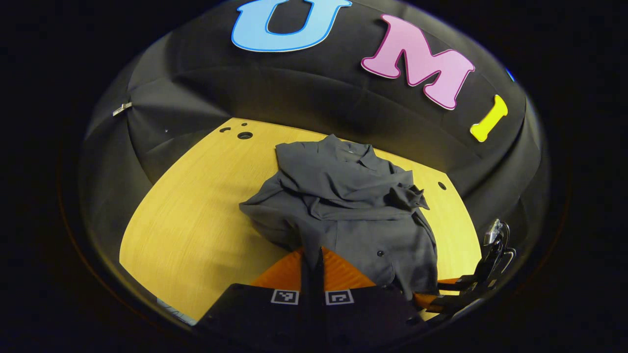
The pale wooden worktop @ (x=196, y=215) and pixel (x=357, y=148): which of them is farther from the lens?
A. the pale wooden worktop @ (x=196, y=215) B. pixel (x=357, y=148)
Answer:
B
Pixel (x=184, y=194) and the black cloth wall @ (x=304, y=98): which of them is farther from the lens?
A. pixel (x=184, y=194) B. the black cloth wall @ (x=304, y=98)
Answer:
B
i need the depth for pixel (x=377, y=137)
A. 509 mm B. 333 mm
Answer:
A
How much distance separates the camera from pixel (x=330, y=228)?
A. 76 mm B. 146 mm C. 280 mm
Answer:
C
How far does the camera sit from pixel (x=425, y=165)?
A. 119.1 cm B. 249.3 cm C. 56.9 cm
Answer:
C
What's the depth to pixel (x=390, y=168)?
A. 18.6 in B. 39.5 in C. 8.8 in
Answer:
A
